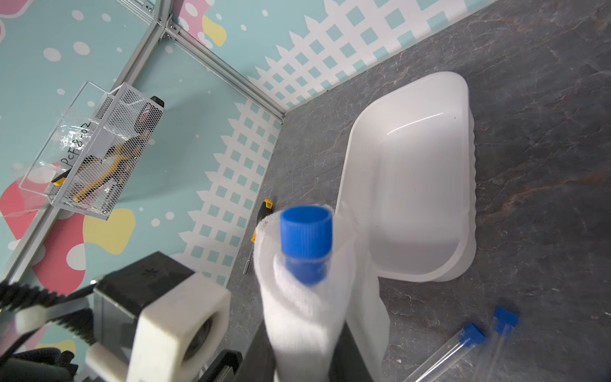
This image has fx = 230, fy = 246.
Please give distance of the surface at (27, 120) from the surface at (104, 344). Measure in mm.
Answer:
661 mm
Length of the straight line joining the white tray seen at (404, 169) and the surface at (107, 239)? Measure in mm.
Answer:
672 mm
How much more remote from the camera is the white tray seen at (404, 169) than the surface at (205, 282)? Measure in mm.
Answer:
253 mm
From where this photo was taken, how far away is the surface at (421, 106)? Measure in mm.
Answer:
347 mm
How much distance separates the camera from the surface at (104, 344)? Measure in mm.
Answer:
96 mm
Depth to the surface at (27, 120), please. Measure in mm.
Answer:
475 mm
